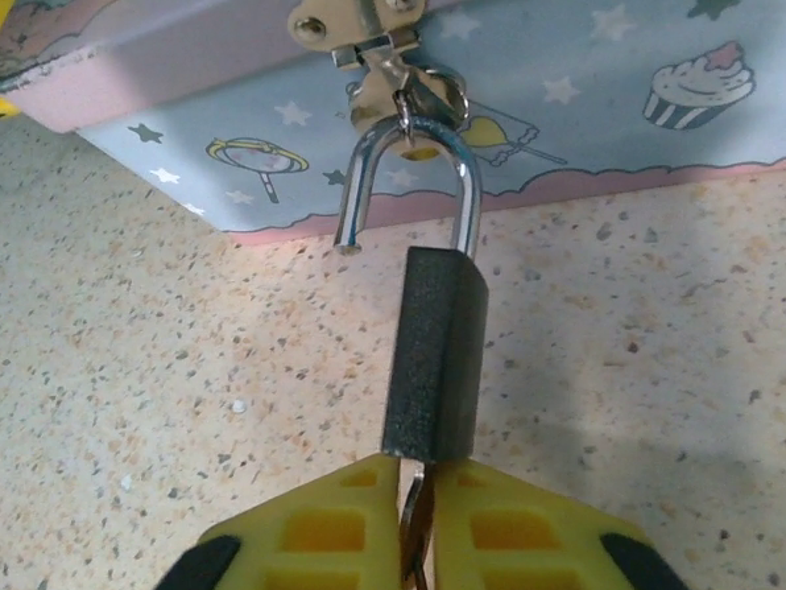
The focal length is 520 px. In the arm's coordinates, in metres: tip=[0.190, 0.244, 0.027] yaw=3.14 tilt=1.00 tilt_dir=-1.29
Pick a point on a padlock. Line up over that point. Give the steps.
Padlock: pixel (437, 367)
Spot straight below the gripper: (452, 492)
Gap right in the image ~ 0.013 m (measured parallel to the ground, though from here the point appears left of the landing spot)
Gap up in the image ~ 0.012 m
Image right, in the arm's axes = (cos(yaw), sin(yaw)) = (cos(3.14), sin(3.14)) = (-1.000, 0.002)
Image up, in the arm's axes = (-sin(yaw), cos(yaw)) = (-0.002, -1.000)
Move = gap right * image right + gap up * image up = 0.013 * (-1.000, 0.002) + 0.012 * (-0.002, -1.000) = (-0.013, -0.012) m
Goal = tip + move = (0.190, 0.244) + (-0.013, -0.012) = (0.177, 0.232) m
Distance to move = sqrt((-0.013)**2 + (-0.012)**2) = 0.018 m
Lined up before moving (within 0.02 m)? 0.018 < 0.02, so yes
